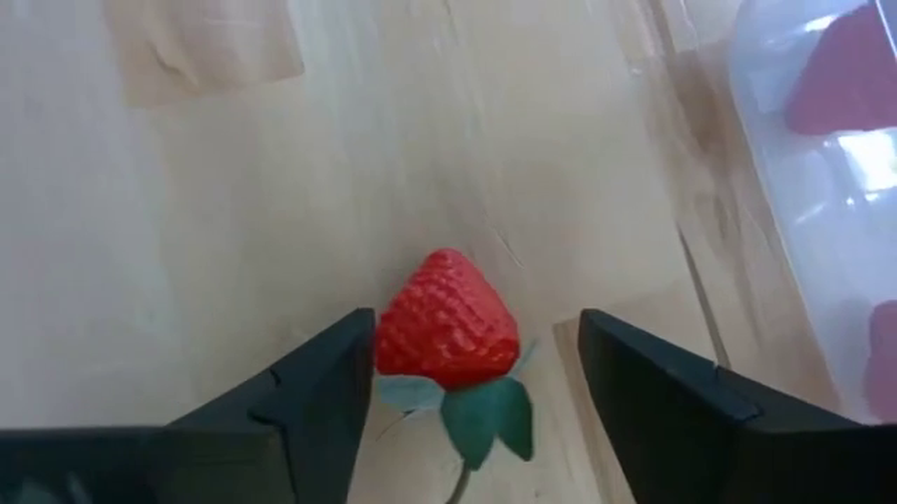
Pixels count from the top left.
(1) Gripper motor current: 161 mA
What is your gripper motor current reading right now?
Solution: My gripper motor current is 161 mA.
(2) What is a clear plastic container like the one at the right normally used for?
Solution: Holding or storing things.
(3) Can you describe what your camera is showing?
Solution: A red strawberry with green leaves and a stem sits between two dark gripper fingers on a light brown surface, with a clear plastic container holding reddish objects at the right.
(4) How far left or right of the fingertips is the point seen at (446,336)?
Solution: 0.011m to the left
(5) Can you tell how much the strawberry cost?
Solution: No, I can't tell its price from this photo.
